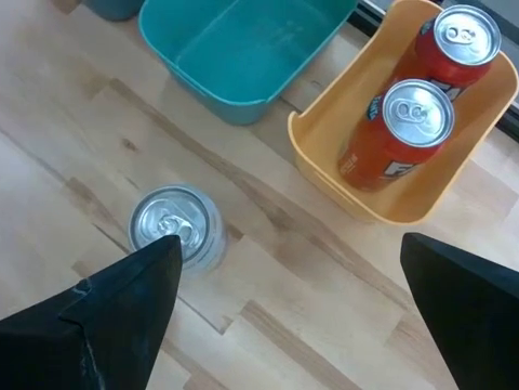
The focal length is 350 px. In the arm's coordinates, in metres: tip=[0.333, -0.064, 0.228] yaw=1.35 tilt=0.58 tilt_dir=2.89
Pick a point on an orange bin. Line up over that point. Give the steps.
Orange bin: at (320, 128)
Going straight down, the gripper lands at: (274, 266)
Offset right in the image ≈ 0.051 m
Offset up in the image ≈ 0.146 m
Image right, in the arm's axes = (cos(yaw), sin(yaw)) = (cos(1.35), sin(1.35)) = (0.219, 0.976)
Image up, in the arm's axes = (-sin(yaw), cos(yaw)) = (-0.976, 0.219)
Move = offset right × image right + offset up × image up = 0.051 × (0.219, 0.976) + 0.146 × (-0.976, 0.219) = (-0.131, 0.082) m
Target = tip + move = (0.333, -0.064) + (-0.131, 0.082) = (0.202, 0.018) m
Length of the move = √((-0.131)² + 0.082²) = 0.155 m
Lined up before the move (within 0.02 m)? 0.155 ≥ 0.02, so no
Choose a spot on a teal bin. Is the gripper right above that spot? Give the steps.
Teal bin: at (237, 47)
Going straight down, the gripper lands at: (274, 266)
Offset right in the image ≈ -0.040 m
Offset up in the image ≈ 0.243 m
Image right, in the arm's axes = (cos(yaw), sin(yaw)) = (cos(1.35), sin(1.35)) = (0.219, 0.976)
Image up, in the arm's axes = (-sin(yaw), cos(yaw)) = (-0.976, 0.219)
Move = offset right × image right + offset up × image up = -0.040 × (0.219, 0.976) + 0.243 × (-0.976, 0.219) = (-0.246, 0.014) m
Target = tip + move = (0.333, -0.064) + (-0.246, 0.014) = (0.087, -0.050) m
Length of the move = √((-0.246)² + 0.014²) = 0.246 m
Lined up (within 0.02 m)? 0.246 ≥ 0.02, so no
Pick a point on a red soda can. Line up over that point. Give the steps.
Red soda can: at (402, 131)
Going straight down, the gripper lands at: (274, 266)
Offset right in the image ≈ 0.091 m
Offset up in the image ≈ 0.094 m
Image right, in the arm's axes = (cos(yaw), sin(yaw)) = (cos(1.35), sin(1.35)) = (0.219, 0.976)
Image up, in the arm's axes = (-sin(yaw), cos(yaw)) = (-0.976, 0.219)
Move = offset right × image right + offset up × image up = 0.091 × (0.219, 0.976) + 0.094 × (-0.976, 0.219) = (-0.072, 0.109) m
Target = tip + move = (0.333, -0.064) + (-0.072, 0.109) = (0.261, 0.045) m
Length of the move = √((-0.072)² + 0.109²) = 0.131 m
Lined up before the move (within 0.02 m)? 0.131 ≥ 0.02, so no
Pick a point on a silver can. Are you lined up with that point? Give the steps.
Silver can: at (176, 211)
Going straight down, the gripper lands at: (274, 266)
Offset right in the image ≈ -0.069 m
Offset up in the image ≈ 0.034 m
Image right, in the arm's axes = (cos(yaw), sin(yaw)) = (cos(1.35), sin(1.35)) = (0.219, 0.976)
Image up, in the arm's axes = (-sin(yaw), cos(yaw)) = (-0.976, 0.219)
Move = offset right × image right + offset up × image up = -0.069 × (0.219, 0.976) + 0.034 × (-0.976, 0.219) = (-0.048, -0.060) m
Target = tip + move = (0.333, -0.064) + (-0.048, -0.060) = (0.285, -0.124) m
Length of the move = √((-0.048)² + (-0.060)²) = 0.077 m
Lined up (within 0.02 m)? 0.077 ≥ 0.02, so no
